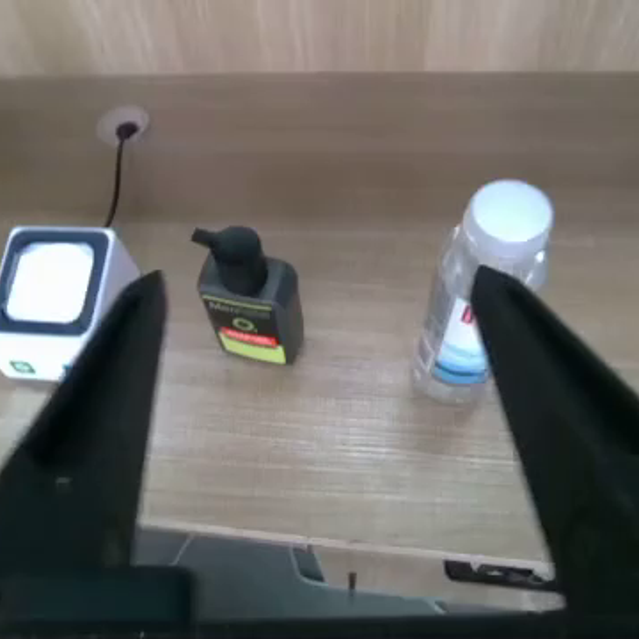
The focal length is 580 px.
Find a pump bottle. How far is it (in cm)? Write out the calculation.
Location: (244, 311)
Opposite edges: (203, 302), (298, 289)
Size in the image = √((298 - 203)² + (302 - 289)²) = 96 px
True size ≈ 6.7 cm
Distance = focal length × true size / size in the image = 580 × 6.7 / 96 = 40.5 cm
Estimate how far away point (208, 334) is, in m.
0.50
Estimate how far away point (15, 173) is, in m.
0.62
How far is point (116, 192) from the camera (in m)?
0.59
